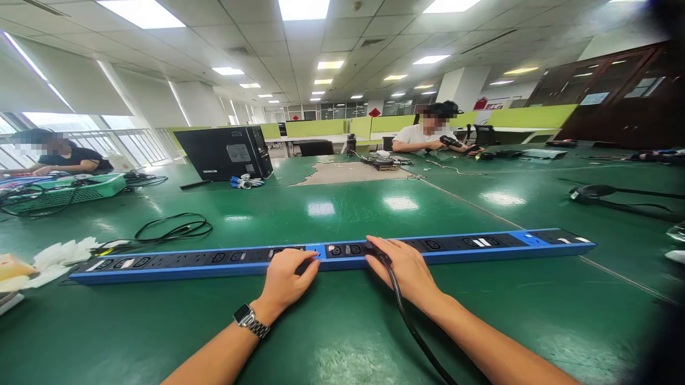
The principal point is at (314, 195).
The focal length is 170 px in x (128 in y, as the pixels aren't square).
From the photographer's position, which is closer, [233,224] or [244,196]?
[233,224]

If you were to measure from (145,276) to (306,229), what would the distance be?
0.373m

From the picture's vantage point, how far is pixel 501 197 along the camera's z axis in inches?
25.62

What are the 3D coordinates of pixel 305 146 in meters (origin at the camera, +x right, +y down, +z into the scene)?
(-0.107, -0.808, 2.073)

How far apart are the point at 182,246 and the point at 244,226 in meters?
0.170

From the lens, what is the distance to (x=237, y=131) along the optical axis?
846 millimetres

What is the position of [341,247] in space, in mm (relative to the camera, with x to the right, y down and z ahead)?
(62, 149, 371)

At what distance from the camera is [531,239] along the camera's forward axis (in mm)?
373

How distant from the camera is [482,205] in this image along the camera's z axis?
596mm

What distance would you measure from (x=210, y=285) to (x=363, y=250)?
33.4cm

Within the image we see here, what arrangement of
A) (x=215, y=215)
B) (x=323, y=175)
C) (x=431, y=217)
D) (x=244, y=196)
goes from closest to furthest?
(x=431, y=217)
(x=215, y=215)
(x=244, y=196)
(x=323, y=175)

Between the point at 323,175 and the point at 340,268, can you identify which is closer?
the point at 340,268

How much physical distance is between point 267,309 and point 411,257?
25.2 cm

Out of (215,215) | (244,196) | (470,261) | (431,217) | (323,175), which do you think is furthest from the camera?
(323,175)

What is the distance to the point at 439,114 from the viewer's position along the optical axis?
138.5cm

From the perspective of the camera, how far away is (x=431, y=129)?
1.448m

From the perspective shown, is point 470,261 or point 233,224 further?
point 233,224

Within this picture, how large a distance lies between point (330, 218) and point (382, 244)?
0.803 feet

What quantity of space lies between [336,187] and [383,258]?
1.830 ft

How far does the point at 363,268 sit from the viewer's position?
0.362 m

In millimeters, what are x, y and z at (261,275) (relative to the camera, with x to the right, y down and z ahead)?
(-108, 214, 343)

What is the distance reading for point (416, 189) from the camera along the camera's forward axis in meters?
0.739

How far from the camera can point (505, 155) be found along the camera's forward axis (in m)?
1.210
